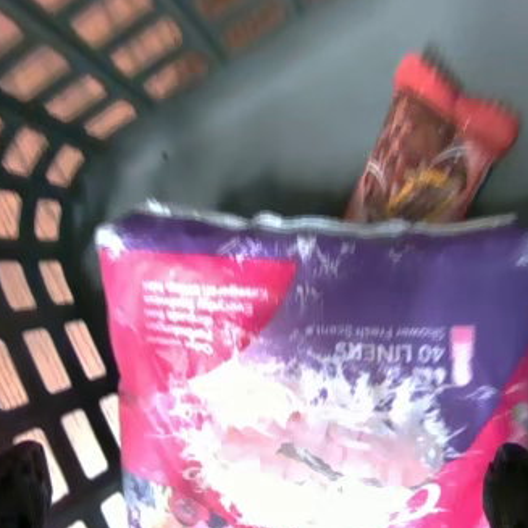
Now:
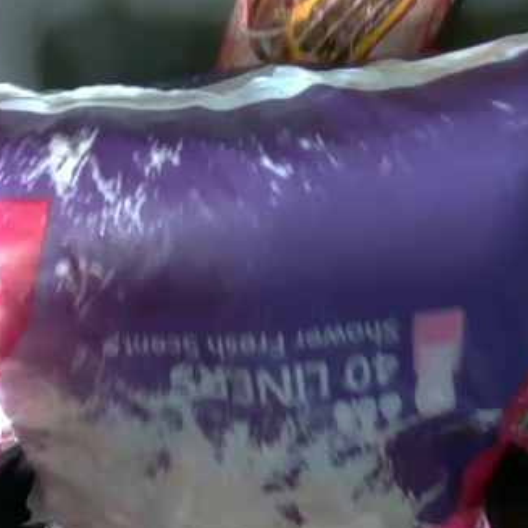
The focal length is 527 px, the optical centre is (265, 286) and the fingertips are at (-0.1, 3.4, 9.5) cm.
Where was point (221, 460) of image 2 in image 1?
[353, 393]
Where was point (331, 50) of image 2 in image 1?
[411, 217]
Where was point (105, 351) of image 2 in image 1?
[306, 332]
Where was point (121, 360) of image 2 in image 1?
[313, 337]
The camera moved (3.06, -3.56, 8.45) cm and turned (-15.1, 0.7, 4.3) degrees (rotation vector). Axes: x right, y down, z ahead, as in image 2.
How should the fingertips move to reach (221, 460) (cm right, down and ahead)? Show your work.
Same point in image 1: (353, 393)
Lens distortion: small
Without the rotation = (353, 393) rotated by (15.1, -0.7, -4.3) degrees = (347, 246)
Shift in y = 246 - 460 = -214 px
Pixels from centre = 246 - 286 = -40 px
Depth = (focal length * move down - pixels from centre * move ahead) / shift = (527 * (-3.56) - (-40) * 8.45) / (-214) = (-1876.12 - (-338)) / (-214) = -1538.12 / (-214) = 7.2 cm
Right of the camera = (x - centre x) * depth / focal length = (221 - 265) * 7.2 / 527 = -0.6 cm
Down from the camera = (y - centre y) * depth / focal length = (460 - 286) * 7.2 / 527 = 2.4 cm
Offset = (right, down, depth) - fingertips = (-0.6, 2.4, 7.2) - (-0.1, 3.4, 9.5) = (-0.5, -1.0, -2.3) cm
Between the fingers? no
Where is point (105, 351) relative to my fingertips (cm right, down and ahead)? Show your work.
Same point in image 1: (306, 332)
Lens distortion: small
Without the rotation = (306, 332) rotated by (15.1, -0.7, -4.3) degrees = (298, 189)
Shift in x = 298 - 105 = 193 px
Pixels from centre = 298 - 265 = 33 px
Depth = (focal length * move right - pixels from centre * move ahead) / shift = (527 * 3.06 - 33 * 8.45) / 193 = (1612.62 - 278.85) / 193 = 1333.77 / 193 = 6.9 cm
Right of the camera = (x - centre x) * depth / focal length = (105 - 265) * 6.9 / 527 = -2.1 cm
Down from the camera = (y - centre y) * depth / focal length = (351 - 286) * 6.9 / 527 = 0.9 cm
Offset = (right, down, depth) - fingertips = (-2.1, 0.9, 6.9) - (-0.1, 3.4, 9.5) = (-2.0, -2.5, -2.6) cm
Between the fingers? no
